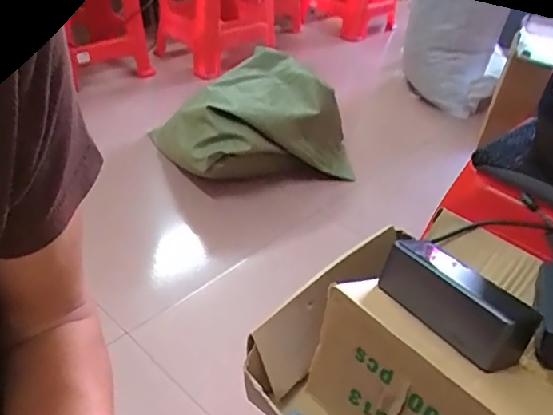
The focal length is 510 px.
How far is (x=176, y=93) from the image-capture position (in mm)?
2024

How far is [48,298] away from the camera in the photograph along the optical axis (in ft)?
1.010

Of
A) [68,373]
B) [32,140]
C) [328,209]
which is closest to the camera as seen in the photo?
[32,140]

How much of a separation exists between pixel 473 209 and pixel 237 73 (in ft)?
2.602

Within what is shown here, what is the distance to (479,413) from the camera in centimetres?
36.5

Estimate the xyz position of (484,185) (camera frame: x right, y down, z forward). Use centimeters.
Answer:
(27.6, -2.9, 68.1)

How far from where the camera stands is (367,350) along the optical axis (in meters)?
0.434

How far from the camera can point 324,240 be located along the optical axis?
134.8cm

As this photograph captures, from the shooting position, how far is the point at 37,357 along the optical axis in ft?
1.053

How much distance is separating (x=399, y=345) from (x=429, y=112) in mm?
1377

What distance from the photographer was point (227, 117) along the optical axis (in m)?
1.173

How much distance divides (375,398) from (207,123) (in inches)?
33.92

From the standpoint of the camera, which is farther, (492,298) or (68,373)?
(492,298)

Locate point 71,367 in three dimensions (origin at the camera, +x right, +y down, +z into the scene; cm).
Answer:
(-12.6, 9.8, 31.5)

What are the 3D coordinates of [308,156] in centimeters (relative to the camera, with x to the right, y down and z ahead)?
(8.4, -13.6, 136.1)

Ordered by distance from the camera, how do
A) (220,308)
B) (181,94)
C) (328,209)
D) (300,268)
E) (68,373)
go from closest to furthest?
1. (68,373)
2. (328,209)
3. (300,268)
4. (220,308)
5. (181,94)

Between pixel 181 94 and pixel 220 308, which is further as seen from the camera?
pixel 181 94

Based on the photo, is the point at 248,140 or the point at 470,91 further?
the point at 470,91

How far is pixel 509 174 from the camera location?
2.216 ft

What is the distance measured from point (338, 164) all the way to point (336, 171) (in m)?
0.022

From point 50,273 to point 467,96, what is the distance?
1630 mm

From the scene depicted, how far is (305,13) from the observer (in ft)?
6.839

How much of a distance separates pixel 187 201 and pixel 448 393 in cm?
116.8
